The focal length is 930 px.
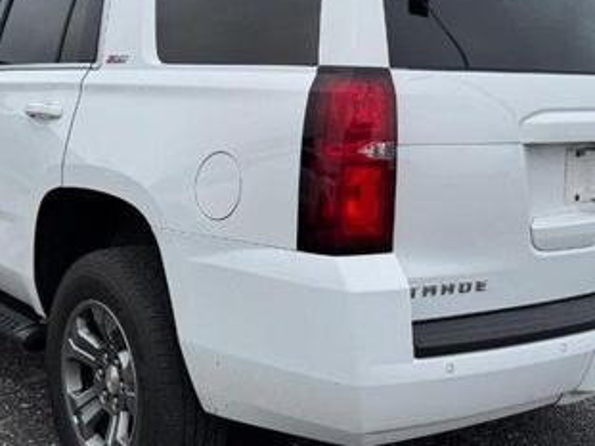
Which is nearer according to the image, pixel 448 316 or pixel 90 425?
pixel 448 316

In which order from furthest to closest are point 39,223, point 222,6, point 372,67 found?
point 39,223
point 222,6
point 372,67

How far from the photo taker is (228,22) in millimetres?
2661

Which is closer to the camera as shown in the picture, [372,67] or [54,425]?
[372,67]

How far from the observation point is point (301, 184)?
7.52ft

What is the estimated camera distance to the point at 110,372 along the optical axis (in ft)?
9.83

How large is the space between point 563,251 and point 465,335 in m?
0.47

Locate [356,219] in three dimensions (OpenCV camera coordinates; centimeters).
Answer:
(14, -1, 226)

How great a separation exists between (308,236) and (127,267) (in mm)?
782

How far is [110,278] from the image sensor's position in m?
2.85

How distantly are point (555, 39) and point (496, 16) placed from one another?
25 centimetres

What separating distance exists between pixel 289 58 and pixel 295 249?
0.51m

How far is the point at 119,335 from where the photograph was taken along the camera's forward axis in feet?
9.64

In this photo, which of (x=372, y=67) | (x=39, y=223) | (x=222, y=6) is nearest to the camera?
(x=372, y=67)

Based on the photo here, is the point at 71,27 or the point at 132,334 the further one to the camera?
the point at 71,27

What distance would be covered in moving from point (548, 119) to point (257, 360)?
3.38 feet

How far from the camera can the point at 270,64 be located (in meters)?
2.46

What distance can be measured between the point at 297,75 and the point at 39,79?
4.60ft

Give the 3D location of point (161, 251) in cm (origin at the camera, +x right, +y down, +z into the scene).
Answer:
(-39, 8, 266)

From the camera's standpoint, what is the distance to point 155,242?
2854 mm

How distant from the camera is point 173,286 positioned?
8.57ft

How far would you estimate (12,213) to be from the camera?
3464mm

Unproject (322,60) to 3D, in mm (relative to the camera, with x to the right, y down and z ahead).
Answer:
(63, -412, 2336)
